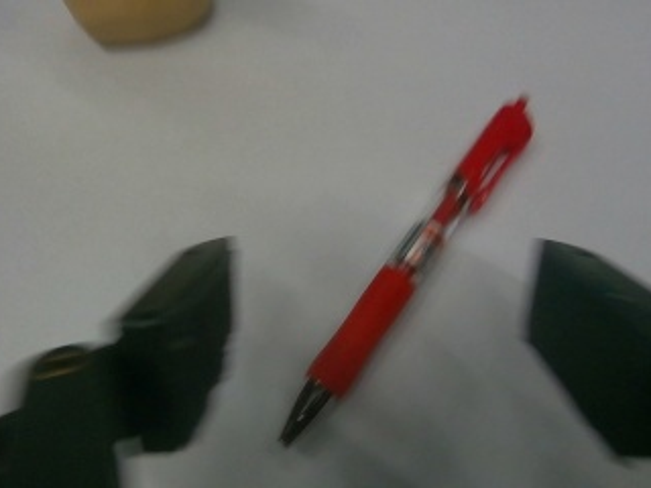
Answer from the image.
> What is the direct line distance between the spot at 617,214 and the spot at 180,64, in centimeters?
around 19.2 centimeters
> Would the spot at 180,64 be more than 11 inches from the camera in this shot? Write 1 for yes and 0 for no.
0
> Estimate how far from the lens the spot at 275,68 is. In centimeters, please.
around 20.1 centimeters
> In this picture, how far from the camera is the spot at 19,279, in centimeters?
around 14.5 centimeters
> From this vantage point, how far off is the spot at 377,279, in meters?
around 0.126 meters
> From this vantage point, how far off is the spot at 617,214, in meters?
around 0.144 meters
